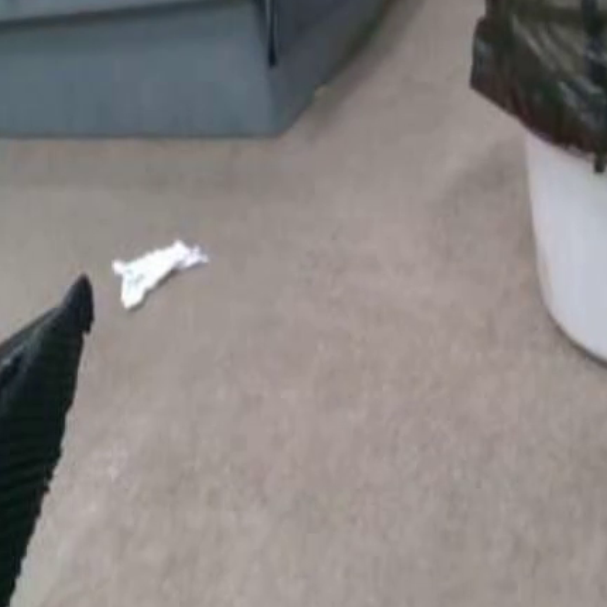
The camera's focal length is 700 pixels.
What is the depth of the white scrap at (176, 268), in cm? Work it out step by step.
True span ≈ 10.9 cm
Opposite edges: (121, 286), (207, 258)
Apparent span = √((207 − 121)² + (286 − 258)²) = 90 px
Depth = focal length × true span ÷ apparent span = 700 × 10.9 ÷ 90 = 84.8 cm
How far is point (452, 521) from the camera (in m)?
0.532
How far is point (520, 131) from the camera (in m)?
0.910
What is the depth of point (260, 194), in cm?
96.6
